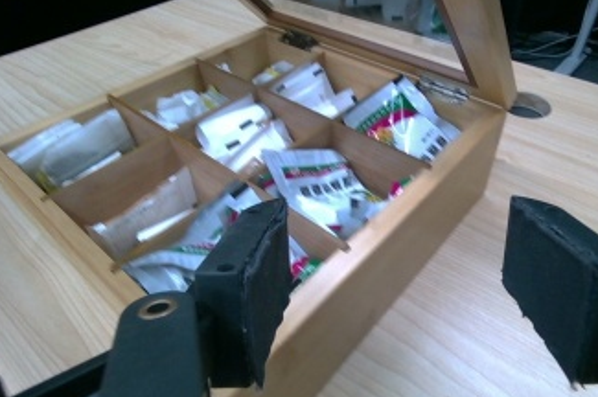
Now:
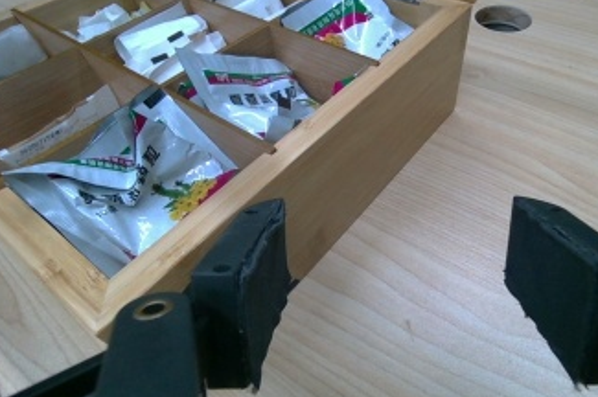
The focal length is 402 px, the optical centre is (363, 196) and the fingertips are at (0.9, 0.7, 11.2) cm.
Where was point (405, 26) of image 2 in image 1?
[447, 124]
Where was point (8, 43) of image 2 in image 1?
[103, 124]
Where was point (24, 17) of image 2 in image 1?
[117, 102]
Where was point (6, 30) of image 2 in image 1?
[102, 113]
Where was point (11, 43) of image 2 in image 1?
[106, 124]
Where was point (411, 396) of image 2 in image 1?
out of view
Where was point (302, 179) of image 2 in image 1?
[367, 270]
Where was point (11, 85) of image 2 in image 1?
[112, 168]
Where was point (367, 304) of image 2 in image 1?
[411, 380]
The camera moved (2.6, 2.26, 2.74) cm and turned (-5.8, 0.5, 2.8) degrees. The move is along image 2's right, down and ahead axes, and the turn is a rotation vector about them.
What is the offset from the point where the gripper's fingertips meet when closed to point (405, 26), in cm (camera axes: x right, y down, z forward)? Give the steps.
Match in image 1: (447, 124)
Lens distortion: small
With the camera's turn undone = (447, 124) rotated by (5.8, -0.5, -2.8) degrees = (441, 77)
Shift in y = 77 - 26 = 51 px
Pixels from centre = 77 - 196 = -119 px
Depth = (focal length * move down - pixels from centre * move ahead) / shift = (402 * 2.26 - (-119) * 2.74) / 51 = (908.52 - (-326.06)) / 51 = 1234.58 / 51 = 24.2 cm
Right of the camera = (x - centre x) * depth / focal length = (405 - 363) * 24.2 / 402 = 2.5 cm
Down from the camera = (y - centre y) * depth / focal length = (26 - 196) * 24.2 / 402 = -10.2 cm
From the fingertips = (right, down, depth) - fingertips = (2.5, -10.2, 24.2) - (0.9, 0.7, 11.2) = (1.6, -10.9, 13.0) cm
Is that point where the fingertips would close? no
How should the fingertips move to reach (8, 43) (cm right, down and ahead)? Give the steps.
Match in image 1: (103, 124)
Lens distortion: small
With the camera's turn undone = (103, 124) rotated by (5.8, -0.5, -2.8) degrees = (88, 94)
Shift in x = 88 - 8 = 80 px
Pixels from centre = 88 - 363 = -275 px
Depth = (focal length * move right - pixels from centre * move ahead) / shift = (402 * 2.6 - (-275) * 2.74) / 80 = (1045.2 - (-753.5)) / 80 = 1798.7 / 80 = 22.5 cm
Right of the camera ≈ -20.1 cm
Down from the camera ≈ -8.7 cm
From the fingertips = (right, down, depth) - fingertips = (-20.1, -8.7, 22.5) - (0.9, 0.7, 11.2) = (-21.0, -9.4, 11.3) cm
Is that point where the fingertips would close? no
